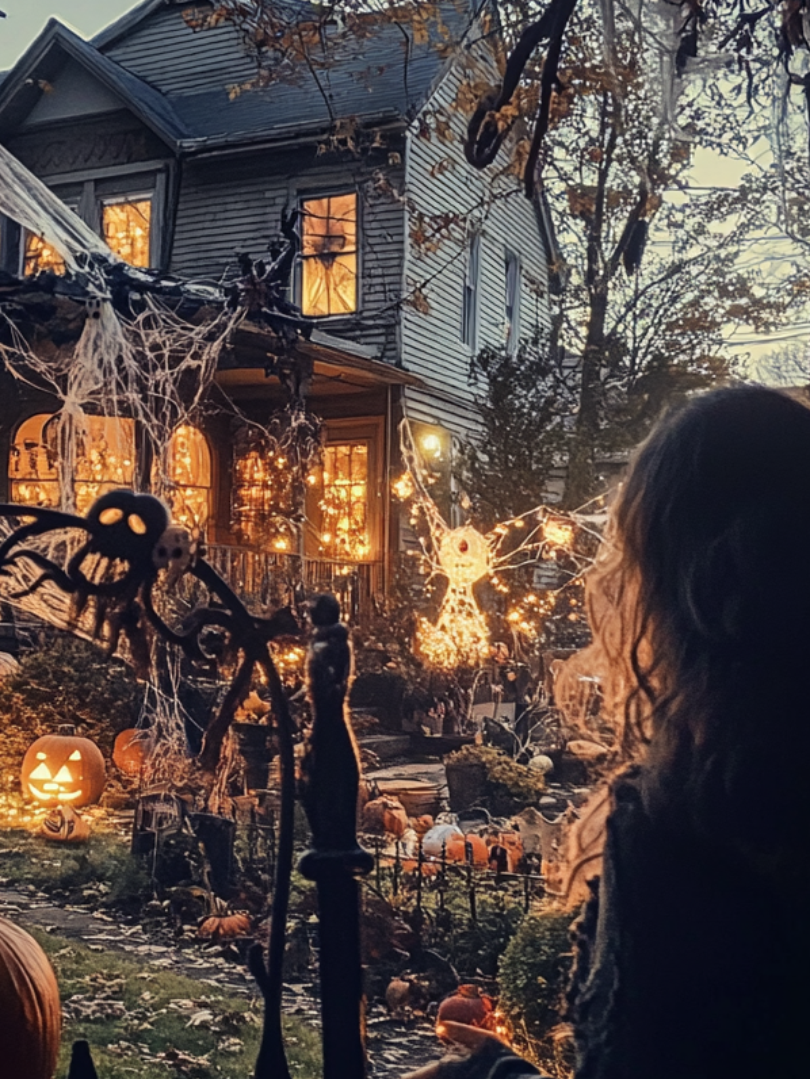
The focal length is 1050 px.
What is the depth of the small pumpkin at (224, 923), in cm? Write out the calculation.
Edges: (197, 930), (252, 923)
Actual size ≈ 32.0 cm
Size in the image = √((252 − 197)² + (930 − 923)²) = 55 px
Depth = focal length × actual size / size in the image = 1050 × 32.0 / 55 = 610.9 cm
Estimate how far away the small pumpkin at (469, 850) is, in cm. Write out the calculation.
Edges: (444, 850), (488, 850)
Actual size ≈ 28.9 cm
Size in the image = 488 − 444 = 44 px
Depth = focal length × actual size / size in the image = 1050 × 28.9 / 44 = 689.7 cm
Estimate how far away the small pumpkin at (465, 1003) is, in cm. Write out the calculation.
Edges: (437, 1010), (493, 1010)
Actual size ≈ 24.8 cm
Size in the image = 493 − 437 = 56 px
Depth = focal length × actual size / size in the image = 1050 × 24.8 / 56 = 465.0 cm
